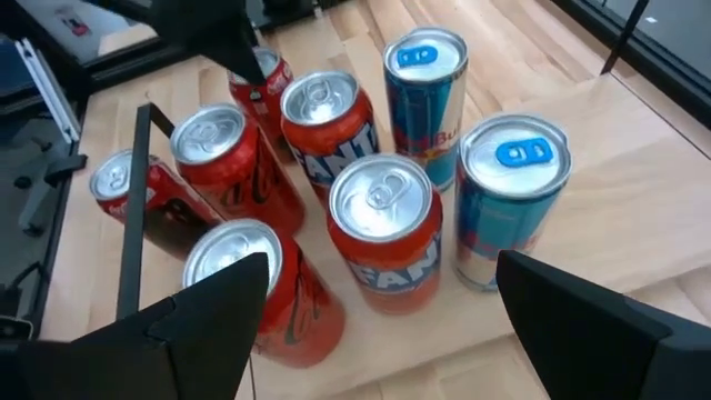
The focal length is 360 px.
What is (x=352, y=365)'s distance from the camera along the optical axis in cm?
26.5

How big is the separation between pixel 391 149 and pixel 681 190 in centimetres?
26.0

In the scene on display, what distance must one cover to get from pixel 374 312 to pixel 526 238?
0.133 m

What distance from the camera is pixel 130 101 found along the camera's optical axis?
1.880ft

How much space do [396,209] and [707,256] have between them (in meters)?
0.247

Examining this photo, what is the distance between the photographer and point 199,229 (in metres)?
0.364

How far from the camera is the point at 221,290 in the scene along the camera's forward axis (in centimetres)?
7.8

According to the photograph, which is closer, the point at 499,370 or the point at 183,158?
the point at 183,158

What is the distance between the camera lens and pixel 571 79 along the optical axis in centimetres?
42.5

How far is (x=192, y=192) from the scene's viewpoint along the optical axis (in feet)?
1.154

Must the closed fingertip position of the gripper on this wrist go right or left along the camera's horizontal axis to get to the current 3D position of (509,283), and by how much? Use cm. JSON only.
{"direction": "right", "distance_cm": 3.3}

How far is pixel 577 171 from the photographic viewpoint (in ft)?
1.025

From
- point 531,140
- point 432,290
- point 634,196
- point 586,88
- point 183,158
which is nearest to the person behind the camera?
point 531,140

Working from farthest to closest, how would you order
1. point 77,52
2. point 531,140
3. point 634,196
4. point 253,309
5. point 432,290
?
point 77,52, point 634,196, point 432,290, point 531,140, point 253,309

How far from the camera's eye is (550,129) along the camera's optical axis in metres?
0.178

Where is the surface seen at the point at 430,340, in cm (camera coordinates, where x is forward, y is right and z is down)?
(26.4, 5.8, 10.1)

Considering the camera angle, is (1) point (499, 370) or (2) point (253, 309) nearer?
(2) point (253, 309)

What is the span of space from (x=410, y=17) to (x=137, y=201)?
49.4cm

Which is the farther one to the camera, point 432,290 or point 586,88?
point 586,88

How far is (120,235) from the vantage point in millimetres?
428

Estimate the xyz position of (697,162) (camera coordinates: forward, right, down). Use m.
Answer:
(0.295, 0.286, -0.033)

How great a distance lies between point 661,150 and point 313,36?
0.474 meters

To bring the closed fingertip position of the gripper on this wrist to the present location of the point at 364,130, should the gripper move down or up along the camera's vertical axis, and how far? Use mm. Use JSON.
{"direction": "up", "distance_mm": 68}

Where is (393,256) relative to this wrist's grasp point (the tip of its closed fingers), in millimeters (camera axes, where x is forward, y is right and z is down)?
(75, 11, 9)

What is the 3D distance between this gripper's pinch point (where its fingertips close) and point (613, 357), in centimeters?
5.9

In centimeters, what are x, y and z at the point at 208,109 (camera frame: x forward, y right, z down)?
(25.8, -10.3, -6.7)

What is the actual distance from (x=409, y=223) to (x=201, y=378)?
0.127 m
